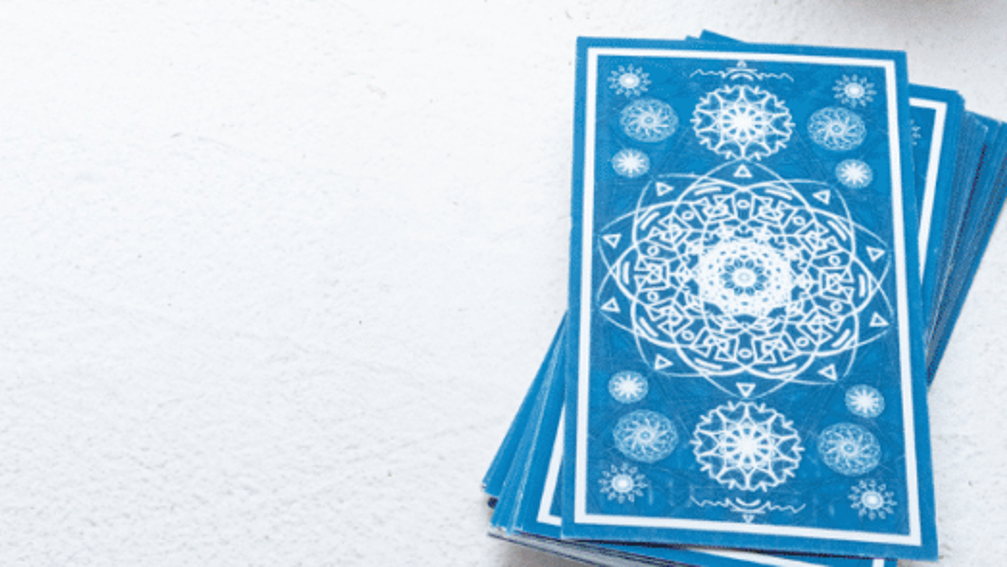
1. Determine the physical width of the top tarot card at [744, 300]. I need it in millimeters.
75 millimeters
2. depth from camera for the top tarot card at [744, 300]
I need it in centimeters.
64.2 centimeters
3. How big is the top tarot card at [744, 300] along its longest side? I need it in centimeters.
10.9 centimeters
